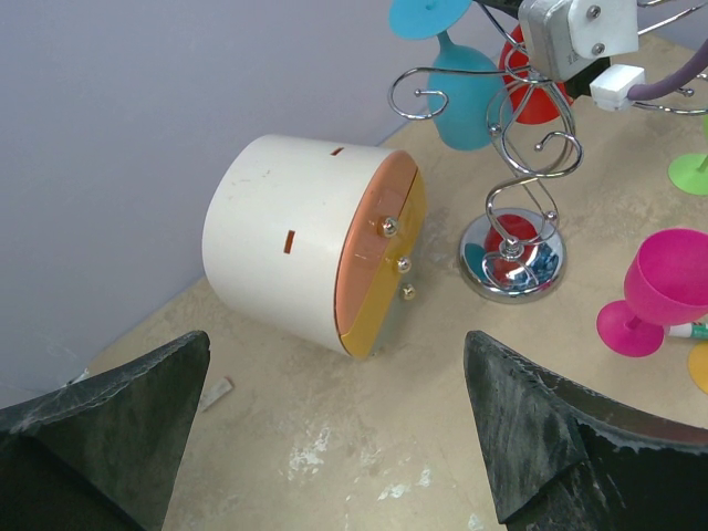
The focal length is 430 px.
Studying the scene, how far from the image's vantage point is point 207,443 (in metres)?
0.585

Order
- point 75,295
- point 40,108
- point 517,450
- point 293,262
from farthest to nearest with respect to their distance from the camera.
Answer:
point 75,295, point 40,108, point 293,262, point 517,450

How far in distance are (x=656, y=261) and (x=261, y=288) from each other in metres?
0.410

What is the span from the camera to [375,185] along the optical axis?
0.409 m

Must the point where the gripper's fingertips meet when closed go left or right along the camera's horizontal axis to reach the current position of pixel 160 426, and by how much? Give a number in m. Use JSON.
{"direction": "left", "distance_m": 0.044}

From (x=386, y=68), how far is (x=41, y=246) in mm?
556

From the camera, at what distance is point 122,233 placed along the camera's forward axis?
588 millimetres

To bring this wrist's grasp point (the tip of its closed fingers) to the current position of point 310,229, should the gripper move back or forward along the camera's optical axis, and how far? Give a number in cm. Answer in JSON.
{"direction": "forward", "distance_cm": 25.5}

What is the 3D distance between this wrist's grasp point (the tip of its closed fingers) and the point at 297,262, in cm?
26.6

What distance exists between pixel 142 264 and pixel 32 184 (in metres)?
0.190

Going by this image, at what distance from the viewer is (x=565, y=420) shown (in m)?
0.079

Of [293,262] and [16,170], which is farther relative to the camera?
[16,170]

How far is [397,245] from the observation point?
1.604 feet

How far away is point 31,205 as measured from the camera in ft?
1.615

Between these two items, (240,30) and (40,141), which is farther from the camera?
(240,30)

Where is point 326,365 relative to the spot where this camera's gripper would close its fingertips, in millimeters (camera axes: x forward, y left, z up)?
(452, 37, -109)

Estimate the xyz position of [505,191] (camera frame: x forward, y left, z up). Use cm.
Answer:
(66.6, -22.6, 12.0)

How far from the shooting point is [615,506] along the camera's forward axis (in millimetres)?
64

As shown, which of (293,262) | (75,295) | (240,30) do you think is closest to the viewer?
(293,262)

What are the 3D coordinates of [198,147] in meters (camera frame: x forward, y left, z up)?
(0.581, 0.218, 0.165)

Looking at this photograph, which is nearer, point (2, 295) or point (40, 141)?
point (40, 141)

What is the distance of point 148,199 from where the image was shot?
22.92 inches

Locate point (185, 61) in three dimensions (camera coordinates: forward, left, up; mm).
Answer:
(502, 205, 245)

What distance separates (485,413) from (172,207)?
58.9 cm

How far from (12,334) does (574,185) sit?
0.828 metres

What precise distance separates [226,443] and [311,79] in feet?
1.723

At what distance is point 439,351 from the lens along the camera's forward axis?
0.575 meters
